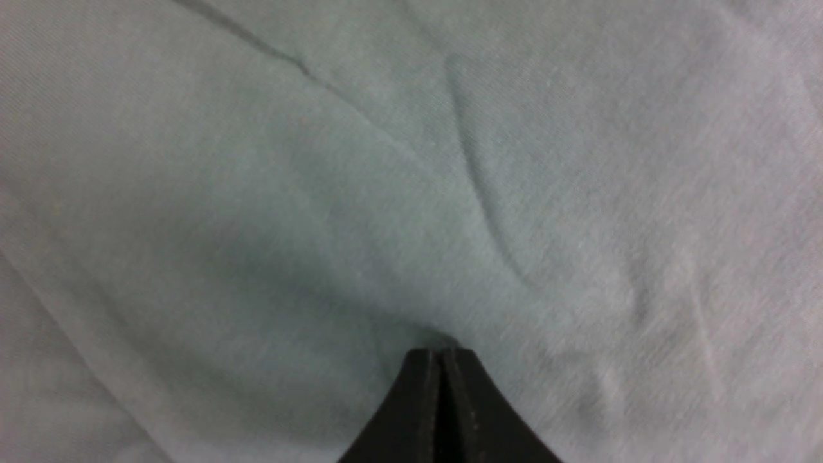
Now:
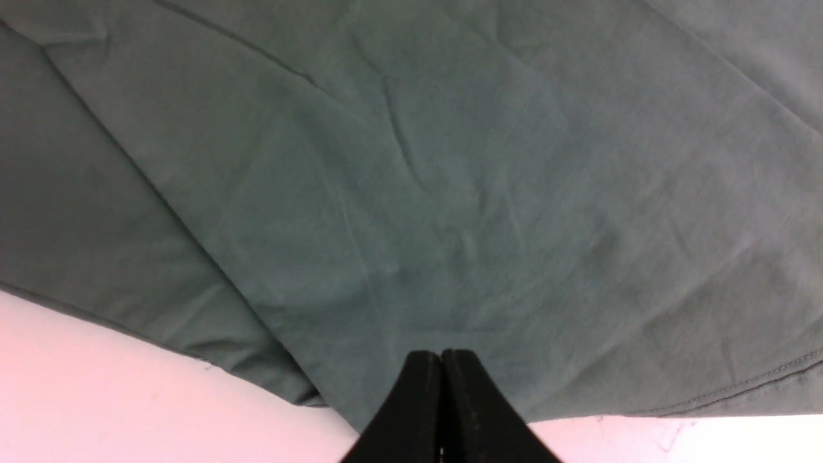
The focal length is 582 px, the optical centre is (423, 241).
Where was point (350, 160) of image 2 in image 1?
[382, 225]
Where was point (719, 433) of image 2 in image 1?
out of view
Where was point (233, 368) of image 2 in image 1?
out of view
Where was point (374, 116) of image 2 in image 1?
[429, 138]
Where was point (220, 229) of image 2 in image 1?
[144, 350]
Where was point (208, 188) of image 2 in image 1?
[119, 275]
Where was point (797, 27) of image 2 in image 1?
out of view
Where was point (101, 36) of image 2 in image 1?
out of view
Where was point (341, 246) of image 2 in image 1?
[366, 385]
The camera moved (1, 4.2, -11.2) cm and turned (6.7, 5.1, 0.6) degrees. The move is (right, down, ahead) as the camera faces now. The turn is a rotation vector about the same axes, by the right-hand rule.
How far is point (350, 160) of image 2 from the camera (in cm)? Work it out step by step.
Same point in image 1: (382, 225)
Lens distortion: small
With the camera's turn undone = (382, 225) rotated by (-6.7, -5.1, -0.6) degrees = (329, 294)
Disparity in y = 294 - 160 = 134 px
Pixels from centre = 294 - 241 = 53 px
Depth = (focal length × move down - pixels from centre × move ahead) / disparity = (582 × 4.2 - 53 × (-11.2)) / 134 = (2444.4 - (-593.6)) / 134 = 3038 / 134 = 22.7 cm
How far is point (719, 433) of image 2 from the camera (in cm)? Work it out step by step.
Same point in image 1: out of view, so can't triangulate
Estimated depth ≈ 24.5 cm
